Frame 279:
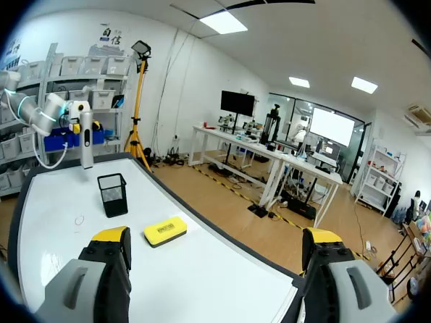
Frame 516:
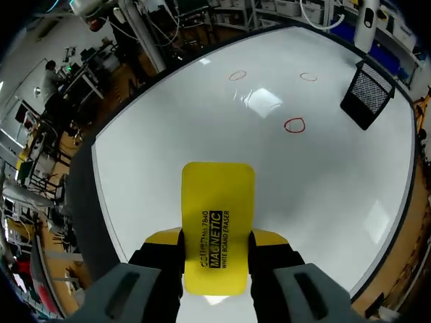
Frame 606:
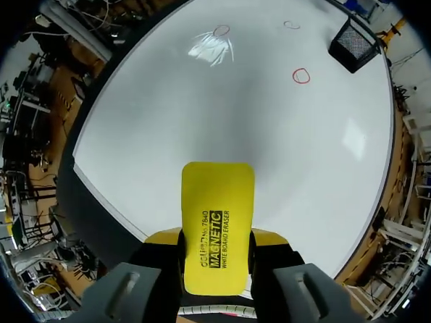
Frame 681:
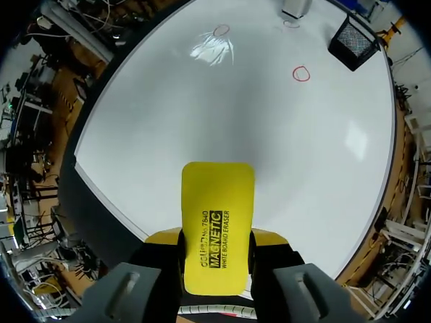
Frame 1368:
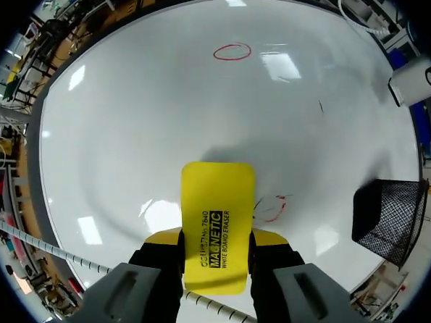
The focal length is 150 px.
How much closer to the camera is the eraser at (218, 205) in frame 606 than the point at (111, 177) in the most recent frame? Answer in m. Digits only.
0.04
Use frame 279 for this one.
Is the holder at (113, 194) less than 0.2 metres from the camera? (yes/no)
No.
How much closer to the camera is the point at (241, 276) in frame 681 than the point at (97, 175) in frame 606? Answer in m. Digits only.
0.13
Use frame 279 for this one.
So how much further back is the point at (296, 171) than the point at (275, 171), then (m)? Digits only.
1.07
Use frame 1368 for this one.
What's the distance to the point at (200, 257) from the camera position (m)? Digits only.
0.08
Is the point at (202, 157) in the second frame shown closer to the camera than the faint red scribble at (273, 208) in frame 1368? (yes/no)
No.
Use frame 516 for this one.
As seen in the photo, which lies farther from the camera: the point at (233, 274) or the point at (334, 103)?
point at (334, 103)
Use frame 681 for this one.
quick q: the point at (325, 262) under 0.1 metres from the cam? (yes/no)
No.
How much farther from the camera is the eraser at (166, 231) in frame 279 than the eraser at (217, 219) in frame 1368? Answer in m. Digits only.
0.24
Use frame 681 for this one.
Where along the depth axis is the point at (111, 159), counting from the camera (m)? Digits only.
0.21
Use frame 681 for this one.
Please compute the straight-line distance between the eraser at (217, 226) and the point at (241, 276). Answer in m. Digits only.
0.04
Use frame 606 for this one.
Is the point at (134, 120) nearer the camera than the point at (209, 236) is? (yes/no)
No.
